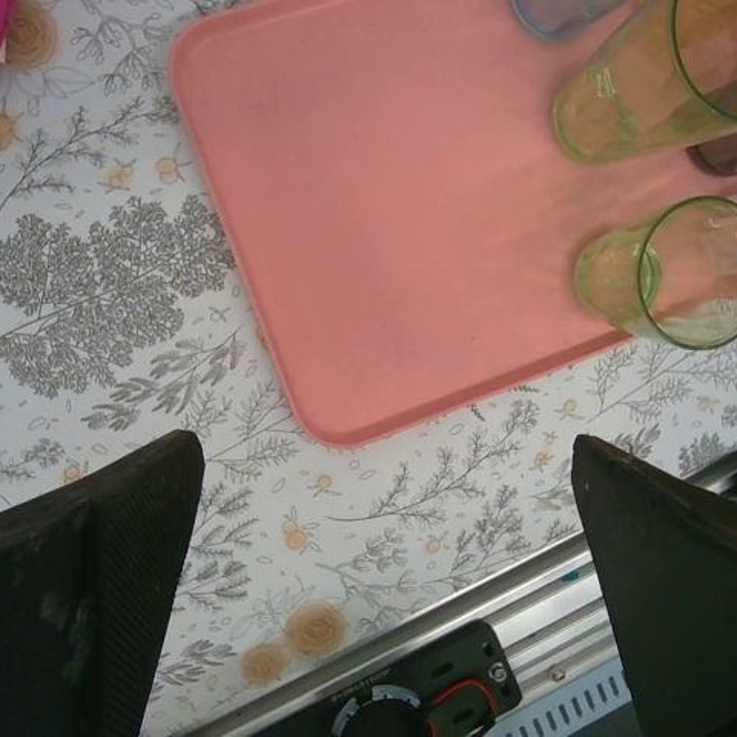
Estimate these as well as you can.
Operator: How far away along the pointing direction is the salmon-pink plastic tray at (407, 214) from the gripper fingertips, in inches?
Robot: 9.5
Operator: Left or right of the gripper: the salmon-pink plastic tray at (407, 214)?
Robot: right
